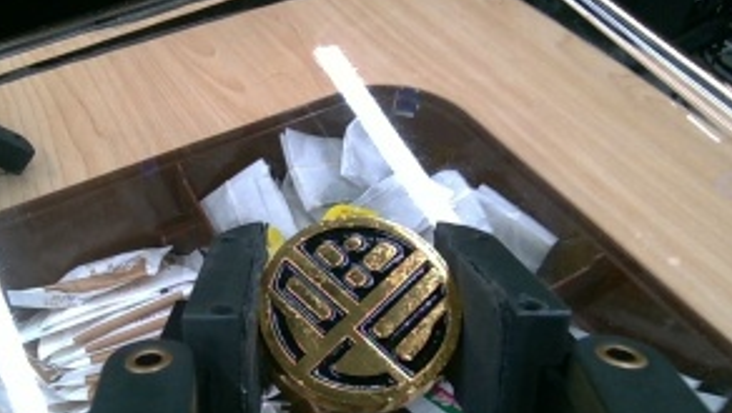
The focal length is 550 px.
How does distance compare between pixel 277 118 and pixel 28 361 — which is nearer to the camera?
pixel 28 361

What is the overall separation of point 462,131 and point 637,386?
7.88 inches

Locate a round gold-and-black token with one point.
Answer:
(359, 314)

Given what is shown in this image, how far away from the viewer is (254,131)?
0.796 feet

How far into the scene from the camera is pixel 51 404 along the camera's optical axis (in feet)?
0.546

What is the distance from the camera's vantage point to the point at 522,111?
36.7cm

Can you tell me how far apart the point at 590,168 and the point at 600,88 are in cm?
8.3

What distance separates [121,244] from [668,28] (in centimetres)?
158.8

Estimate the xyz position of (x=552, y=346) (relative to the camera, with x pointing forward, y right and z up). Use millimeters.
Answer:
(73, 24, -18)

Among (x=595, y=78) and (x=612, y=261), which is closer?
(x=612, y=261)

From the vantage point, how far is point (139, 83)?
356 millimetres

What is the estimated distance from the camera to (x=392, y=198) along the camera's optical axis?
0.762 ft

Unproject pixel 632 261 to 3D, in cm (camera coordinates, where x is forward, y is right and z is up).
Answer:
(21.0, 9.6, -2.0)

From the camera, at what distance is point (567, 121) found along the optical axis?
0.364 meters

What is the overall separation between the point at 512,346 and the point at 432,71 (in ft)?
1.104

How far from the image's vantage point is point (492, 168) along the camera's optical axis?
246mm

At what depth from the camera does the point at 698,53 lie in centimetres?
160.1

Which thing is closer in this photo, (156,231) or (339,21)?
(156,231)
